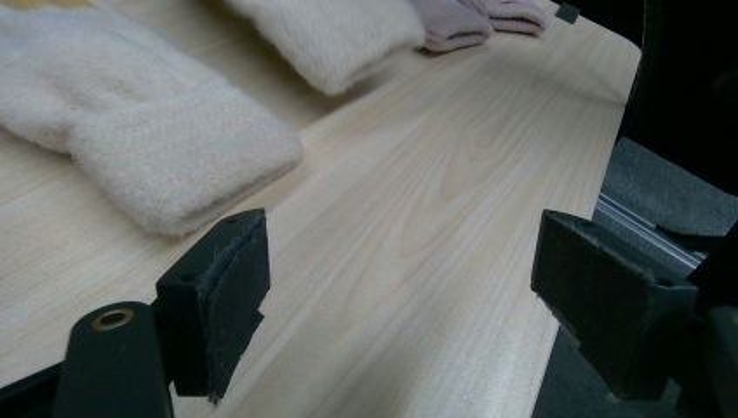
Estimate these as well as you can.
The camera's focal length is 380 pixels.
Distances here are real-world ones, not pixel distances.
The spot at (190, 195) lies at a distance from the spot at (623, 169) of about 161.5 centimetres.
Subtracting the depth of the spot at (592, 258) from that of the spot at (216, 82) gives 9.8 centimetres.
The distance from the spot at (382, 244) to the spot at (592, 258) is 9.0 centimetres.
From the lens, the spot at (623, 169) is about 138.8 centimetres away.
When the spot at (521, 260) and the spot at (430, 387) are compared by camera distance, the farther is the spot at (521, 260).
